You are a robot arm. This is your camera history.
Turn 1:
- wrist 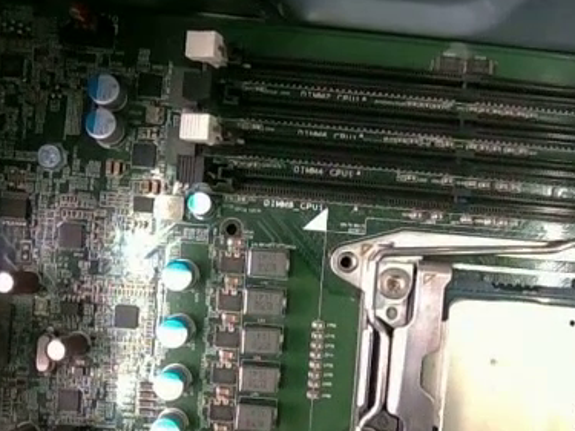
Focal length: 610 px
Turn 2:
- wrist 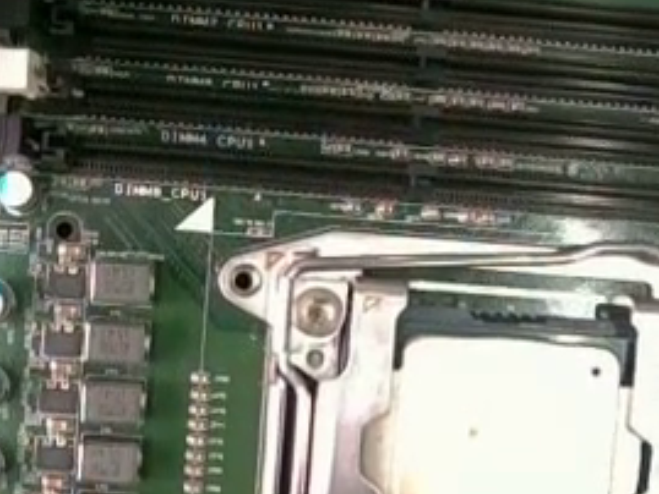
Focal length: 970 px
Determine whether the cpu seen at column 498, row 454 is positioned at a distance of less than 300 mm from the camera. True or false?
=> True.
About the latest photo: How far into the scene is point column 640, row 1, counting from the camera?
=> Roughly 186 mm from the viewpoint.
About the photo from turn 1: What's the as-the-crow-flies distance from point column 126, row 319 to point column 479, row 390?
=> Just about 99 mm.
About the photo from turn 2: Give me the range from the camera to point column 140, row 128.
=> Looks like 172 mm.
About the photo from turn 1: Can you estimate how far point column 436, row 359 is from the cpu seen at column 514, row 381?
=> approx 22 mm
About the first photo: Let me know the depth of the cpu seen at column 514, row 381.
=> Roughly 158 mm from the viewpoint.
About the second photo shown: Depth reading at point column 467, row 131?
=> The camera is 180 mm from point column 467, row 131.
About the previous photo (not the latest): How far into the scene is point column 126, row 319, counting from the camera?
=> 169 mm or so.
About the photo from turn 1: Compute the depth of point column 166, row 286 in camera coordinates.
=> Around 169 mm.
